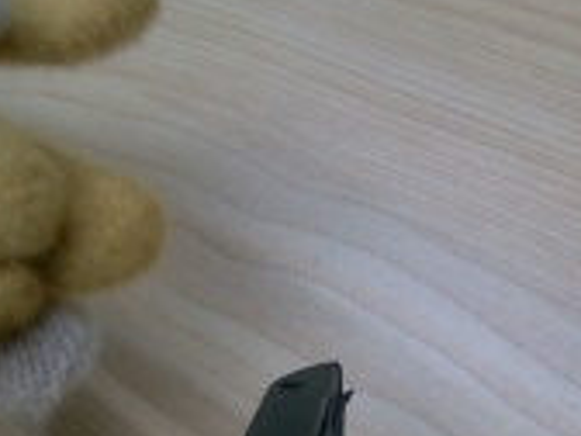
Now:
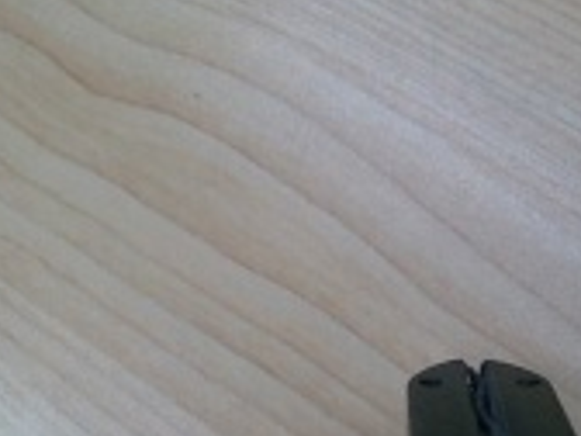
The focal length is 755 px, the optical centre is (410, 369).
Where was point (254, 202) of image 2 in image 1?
[362, 336]
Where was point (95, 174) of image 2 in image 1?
[231, 319]
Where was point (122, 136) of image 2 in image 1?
[254, 290]
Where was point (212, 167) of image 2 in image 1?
[328, 311]
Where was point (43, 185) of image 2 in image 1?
[188, 327]
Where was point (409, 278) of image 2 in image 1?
[495, 392]
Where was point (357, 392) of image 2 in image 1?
out of view
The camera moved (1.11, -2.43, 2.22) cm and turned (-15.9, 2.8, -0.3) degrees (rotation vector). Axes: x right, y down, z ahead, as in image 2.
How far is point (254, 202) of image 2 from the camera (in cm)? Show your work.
Same point in image 1: (362, 336)
Lens distortion: small
With the camera's turn undone = (362, 336) rotated by (15.9, -2.8, 0.3) degrees = (322, 117)
Shift in y = 117 - 202 = -85 px
Pixels from centre = 117 - 369 = -252 px
Depth = (focal length * move down - pixels from centre * move ahead) / shift = (755 * (-2.43) - (-252) * 2.22) / (-85) = (-1834.65 - (-559.44)) / (-85) = -1275.21 / (-85) = 15.0 cm
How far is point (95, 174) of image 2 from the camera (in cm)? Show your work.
Same point in image 1: (231, 319)
Lens distortion: small
With the camera's turn undone = (231, 319) rotated by (15.9, -2.8, 0.3) degrees = (180, 95)
Shift in x = 180 - 95 = 85 px
Pixels from centre = 180 - 410 = -230 px
Depth = (focal length * move right - pixels from centre * move ahead) / shift = (755 * 1.11 - (-230) * 2.22) / 85 = (838.05 - (-510.6)) / 85 = 1348.65 / 85 = 15.9 cm
